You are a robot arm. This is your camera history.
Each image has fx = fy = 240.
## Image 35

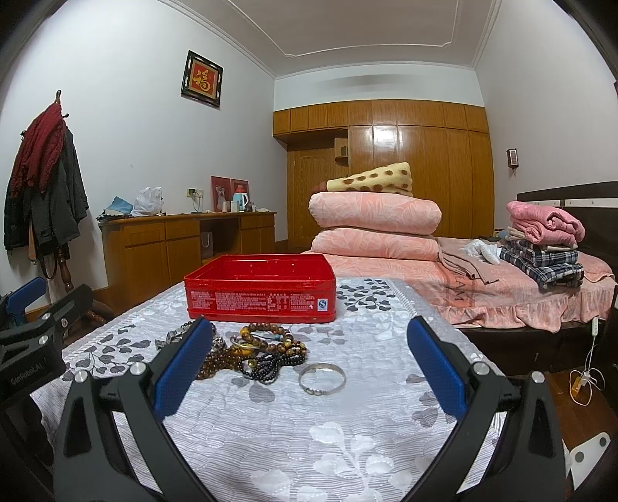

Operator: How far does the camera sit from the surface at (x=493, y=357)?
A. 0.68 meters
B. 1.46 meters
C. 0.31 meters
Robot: A. 0.68 meters
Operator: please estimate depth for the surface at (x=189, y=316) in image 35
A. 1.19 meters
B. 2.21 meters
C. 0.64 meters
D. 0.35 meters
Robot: D. 0.35 meters
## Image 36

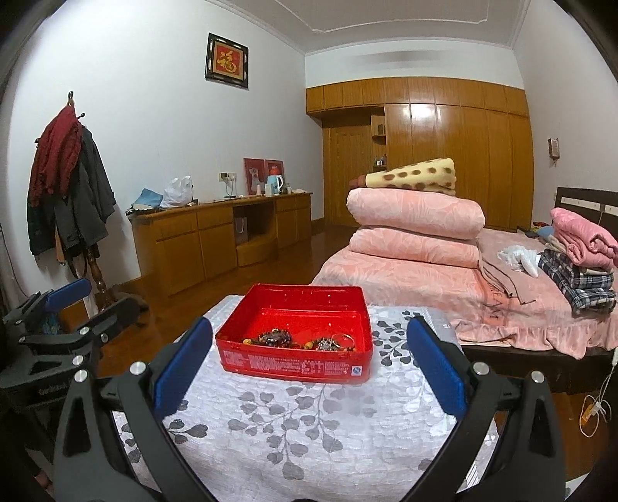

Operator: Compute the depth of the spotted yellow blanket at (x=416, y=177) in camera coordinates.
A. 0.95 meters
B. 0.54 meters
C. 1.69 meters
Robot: A. 0.95 meters
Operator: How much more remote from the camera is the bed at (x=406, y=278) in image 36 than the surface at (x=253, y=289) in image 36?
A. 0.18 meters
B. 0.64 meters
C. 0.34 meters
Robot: C. 0.34 meters
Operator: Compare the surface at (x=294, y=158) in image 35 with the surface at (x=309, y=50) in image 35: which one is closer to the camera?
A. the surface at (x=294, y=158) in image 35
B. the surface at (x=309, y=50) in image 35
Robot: B. the surface at (x=309, y=50) in image 35
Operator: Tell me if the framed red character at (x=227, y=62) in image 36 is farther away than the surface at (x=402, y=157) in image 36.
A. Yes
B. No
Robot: B. No
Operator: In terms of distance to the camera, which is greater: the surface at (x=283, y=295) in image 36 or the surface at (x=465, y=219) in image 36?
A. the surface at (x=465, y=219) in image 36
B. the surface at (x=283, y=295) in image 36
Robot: A. the surface at (x=465, y=219) in image 36
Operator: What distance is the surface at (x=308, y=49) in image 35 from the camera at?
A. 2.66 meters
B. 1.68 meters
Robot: A. 2.66 meters
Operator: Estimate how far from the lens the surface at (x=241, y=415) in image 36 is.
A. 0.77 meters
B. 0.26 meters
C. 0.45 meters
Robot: B. 0.26 meters
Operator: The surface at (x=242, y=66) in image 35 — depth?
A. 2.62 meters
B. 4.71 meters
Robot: A. 2.62 meters
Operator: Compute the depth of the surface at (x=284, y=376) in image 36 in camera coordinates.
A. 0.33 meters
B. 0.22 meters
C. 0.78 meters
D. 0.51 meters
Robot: A. 0.33 meters
